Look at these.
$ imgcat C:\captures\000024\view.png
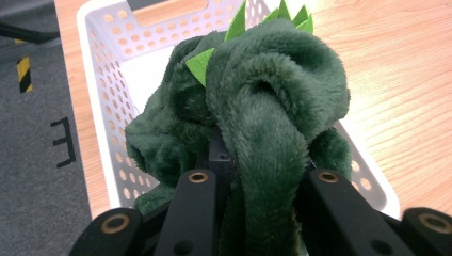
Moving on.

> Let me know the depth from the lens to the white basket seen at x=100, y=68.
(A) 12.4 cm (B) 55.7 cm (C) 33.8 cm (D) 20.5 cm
D
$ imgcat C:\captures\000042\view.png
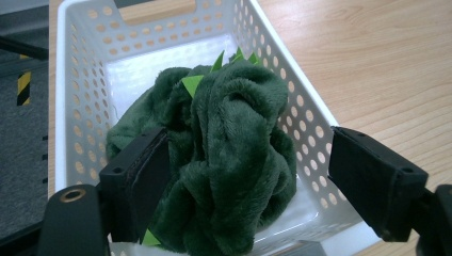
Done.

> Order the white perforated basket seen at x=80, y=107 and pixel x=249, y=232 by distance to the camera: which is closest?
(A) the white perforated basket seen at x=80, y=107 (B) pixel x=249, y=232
B
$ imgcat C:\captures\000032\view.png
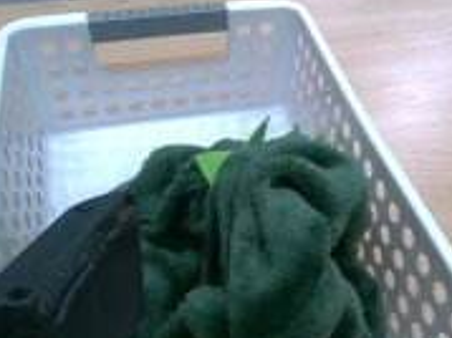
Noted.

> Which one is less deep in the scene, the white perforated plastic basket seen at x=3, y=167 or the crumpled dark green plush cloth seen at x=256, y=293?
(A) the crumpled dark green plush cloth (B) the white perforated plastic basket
A
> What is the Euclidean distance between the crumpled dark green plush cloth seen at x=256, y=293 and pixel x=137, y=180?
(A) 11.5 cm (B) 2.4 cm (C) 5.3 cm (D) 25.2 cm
A
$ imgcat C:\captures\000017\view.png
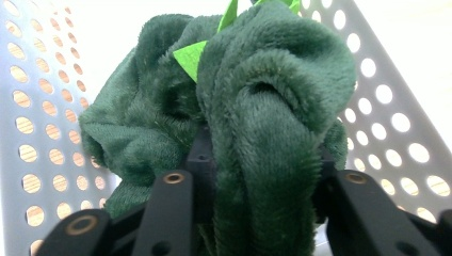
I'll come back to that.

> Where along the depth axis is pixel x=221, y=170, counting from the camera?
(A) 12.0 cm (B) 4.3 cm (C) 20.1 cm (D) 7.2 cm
D
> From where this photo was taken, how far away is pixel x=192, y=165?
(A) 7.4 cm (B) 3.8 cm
A
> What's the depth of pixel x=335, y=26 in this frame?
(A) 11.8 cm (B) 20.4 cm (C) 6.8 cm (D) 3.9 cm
A
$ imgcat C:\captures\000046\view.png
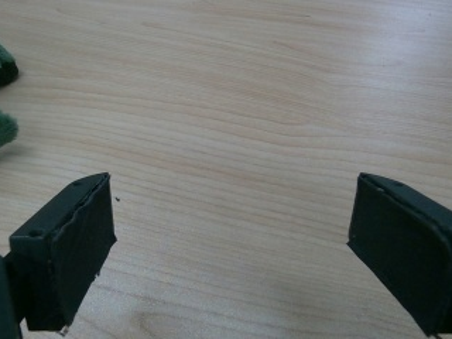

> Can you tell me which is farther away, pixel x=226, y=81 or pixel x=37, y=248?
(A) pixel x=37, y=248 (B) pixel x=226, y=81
B
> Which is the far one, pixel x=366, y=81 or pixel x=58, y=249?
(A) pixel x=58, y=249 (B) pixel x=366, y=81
B
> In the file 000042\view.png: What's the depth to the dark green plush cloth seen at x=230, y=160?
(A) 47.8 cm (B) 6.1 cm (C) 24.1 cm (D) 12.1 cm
D
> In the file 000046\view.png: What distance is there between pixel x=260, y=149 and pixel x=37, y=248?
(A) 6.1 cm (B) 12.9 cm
B
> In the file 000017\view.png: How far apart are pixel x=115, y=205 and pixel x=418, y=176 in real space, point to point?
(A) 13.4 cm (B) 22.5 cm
A
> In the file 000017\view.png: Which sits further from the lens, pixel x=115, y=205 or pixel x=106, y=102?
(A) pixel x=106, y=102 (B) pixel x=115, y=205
A
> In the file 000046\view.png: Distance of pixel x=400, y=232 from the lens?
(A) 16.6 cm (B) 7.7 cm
B
